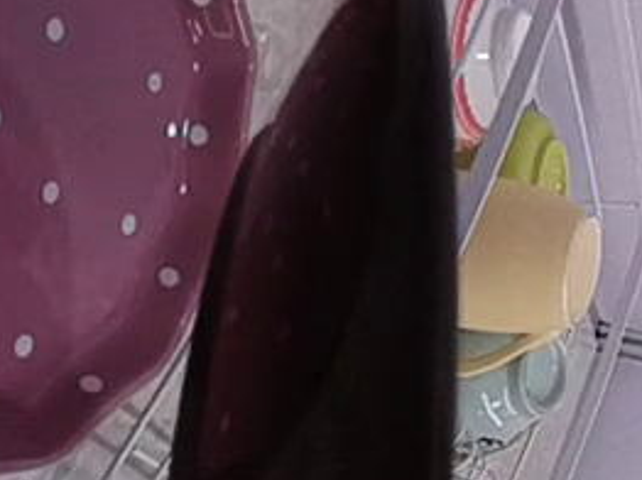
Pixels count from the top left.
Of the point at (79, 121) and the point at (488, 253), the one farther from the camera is the point at (488, 253).
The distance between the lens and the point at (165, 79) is 0.26 m.
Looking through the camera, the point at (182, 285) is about 0.27 m away.
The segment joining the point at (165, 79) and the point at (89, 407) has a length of 0.10 m.
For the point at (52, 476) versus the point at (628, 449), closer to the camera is the point at (52, 476).
